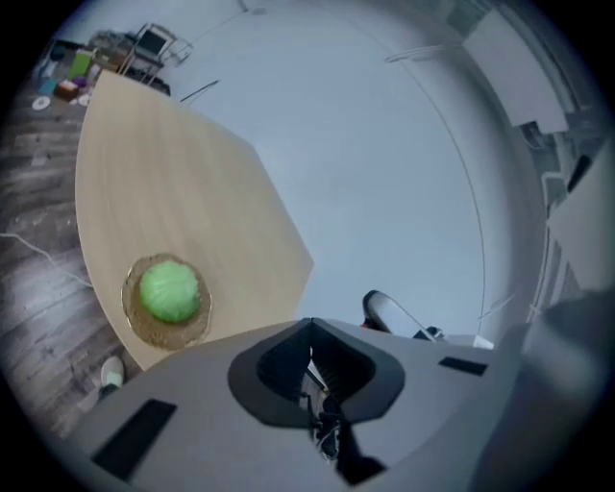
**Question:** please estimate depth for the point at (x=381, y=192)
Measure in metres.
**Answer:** 0.867

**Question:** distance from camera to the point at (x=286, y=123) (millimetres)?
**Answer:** 837

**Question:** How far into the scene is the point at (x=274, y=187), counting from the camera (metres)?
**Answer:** 0.964

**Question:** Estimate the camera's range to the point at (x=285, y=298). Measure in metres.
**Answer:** 0.540

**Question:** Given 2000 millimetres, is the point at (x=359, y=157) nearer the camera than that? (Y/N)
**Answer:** Y.

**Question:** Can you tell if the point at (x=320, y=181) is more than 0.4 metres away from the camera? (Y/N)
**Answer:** Y.

